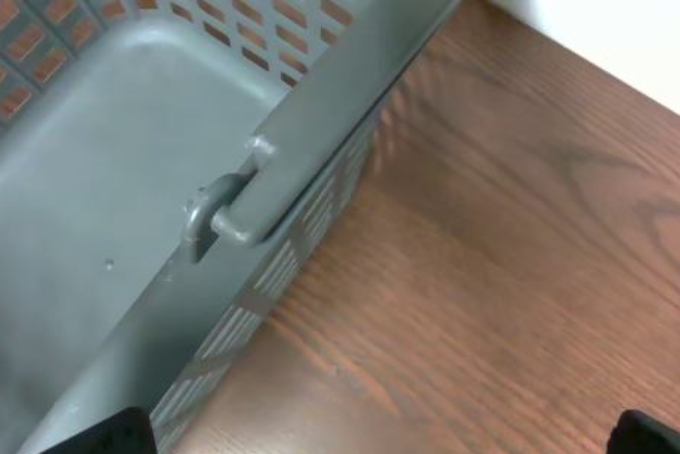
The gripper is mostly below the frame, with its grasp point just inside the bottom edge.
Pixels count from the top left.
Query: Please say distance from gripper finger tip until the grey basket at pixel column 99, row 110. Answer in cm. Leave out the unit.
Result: 40.2
